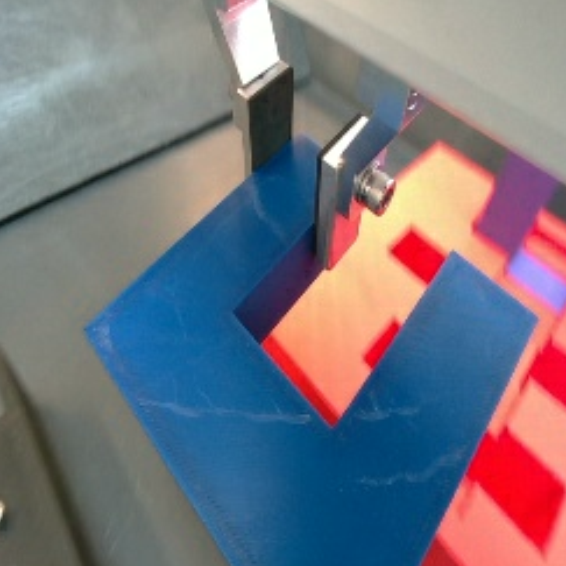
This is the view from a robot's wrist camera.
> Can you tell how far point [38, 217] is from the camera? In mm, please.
319 millimeters
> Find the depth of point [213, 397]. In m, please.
0.105 meters
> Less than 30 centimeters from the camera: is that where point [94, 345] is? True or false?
true
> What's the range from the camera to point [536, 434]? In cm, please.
18.8 centimeters
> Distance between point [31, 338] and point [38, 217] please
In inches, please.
4.1 inches
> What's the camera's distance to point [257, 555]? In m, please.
0.089 meters
